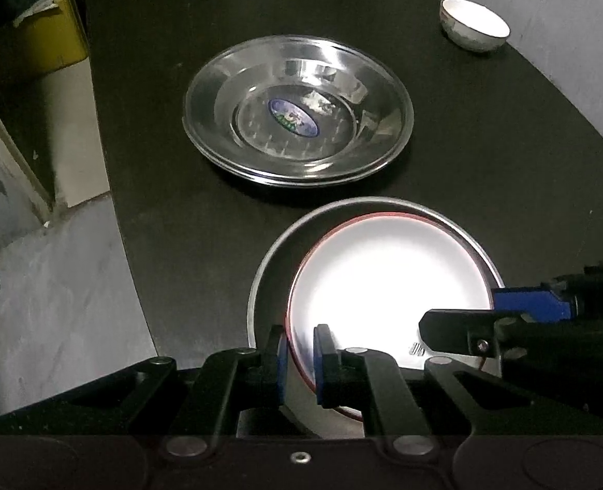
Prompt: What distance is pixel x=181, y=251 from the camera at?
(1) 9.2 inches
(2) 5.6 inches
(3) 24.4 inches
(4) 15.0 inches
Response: 1

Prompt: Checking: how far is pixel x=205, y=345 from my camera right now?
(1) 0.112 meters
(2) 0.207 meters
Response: 2

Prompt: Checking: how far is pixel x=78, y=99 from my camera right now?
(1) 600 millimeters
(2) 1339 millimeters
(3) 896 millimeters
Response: 2

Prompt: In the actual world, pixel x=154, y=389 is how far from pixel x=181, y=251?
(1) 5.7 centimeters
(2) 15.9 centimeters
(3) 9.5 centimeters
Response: 2

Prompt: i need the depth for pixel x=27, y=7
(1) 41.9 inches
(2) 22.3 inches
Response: 1

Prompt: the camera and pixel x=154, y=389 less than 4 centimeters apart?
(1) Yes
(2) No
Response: 2

